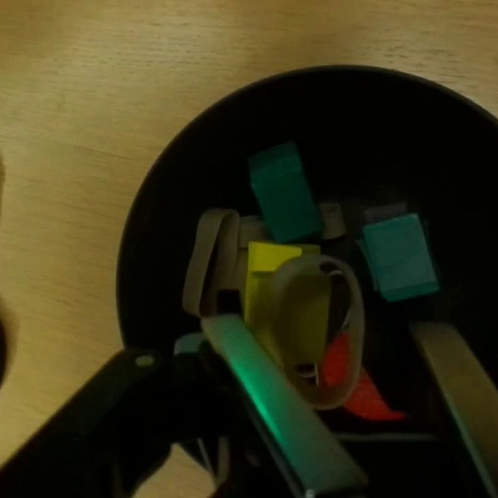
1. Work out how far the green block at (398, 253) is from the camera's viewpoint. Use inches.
8.4 inches
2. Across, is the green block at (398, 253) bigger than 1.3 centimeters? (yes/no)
yes
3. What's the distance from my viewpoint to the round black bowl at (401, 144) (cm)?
22.2 centimeters
